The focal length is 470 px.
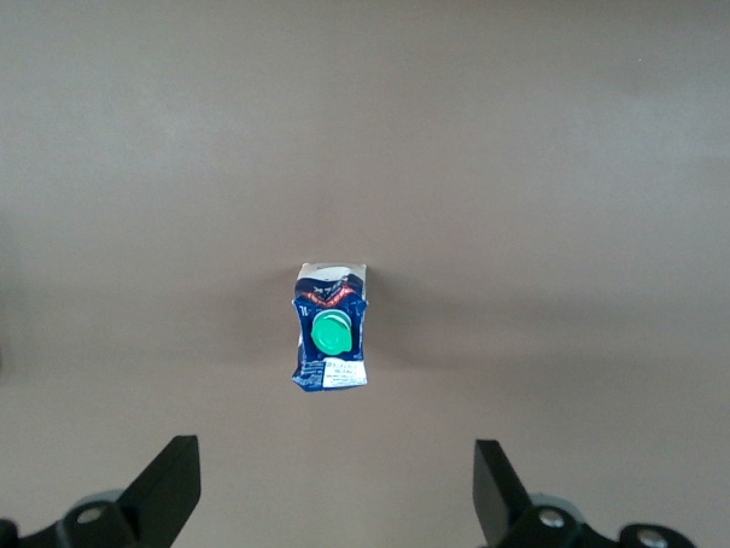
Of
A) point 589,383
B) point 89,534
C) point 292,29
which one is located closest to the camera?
point 89,534

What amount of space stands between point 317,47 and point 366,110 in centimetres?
8.5

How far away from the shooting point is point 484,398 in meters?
0.585

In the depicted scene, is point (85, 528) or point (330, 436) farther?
point (330, 436)

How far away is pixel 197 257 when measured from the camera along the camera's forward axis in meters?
0.555

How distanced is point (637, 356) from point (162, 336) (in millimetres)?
591

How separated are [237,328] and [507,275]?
0.333 m

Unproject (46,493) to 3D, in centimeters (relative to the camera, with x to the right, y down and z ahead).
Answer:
(-41.5, 28.6, 60.5)

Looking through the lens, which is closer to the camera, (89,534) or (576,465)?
(89,534)

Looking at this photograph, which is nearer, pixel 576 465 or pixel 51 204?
pixel 51 204

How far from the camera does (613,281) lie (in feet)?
1.839

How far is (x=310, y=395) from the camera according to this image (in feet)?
1.917

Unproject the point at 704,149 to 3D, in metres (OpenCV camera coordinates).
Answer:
(0.396, -0.146, 0.535)

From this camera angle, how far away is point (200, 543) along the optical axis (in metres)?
0.619

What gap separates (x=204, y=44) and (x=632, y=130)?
1.618 feet

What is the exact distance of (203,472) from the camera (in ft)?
1.972

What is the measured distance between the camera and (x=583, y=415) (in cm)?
59.0

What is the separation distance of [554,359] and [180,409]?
0.474m

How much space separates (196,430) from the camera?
592 mm

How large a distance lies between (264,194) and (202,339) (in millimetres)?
193

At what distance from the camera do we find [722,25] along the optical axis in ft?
1.684

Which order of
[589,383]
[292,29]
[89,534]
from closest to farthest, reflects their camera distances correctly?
[89,534], [292,29], [589,383]

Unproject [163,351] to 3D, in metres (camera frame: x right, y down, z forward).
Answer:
(-0.247, 0.096, 0.574)
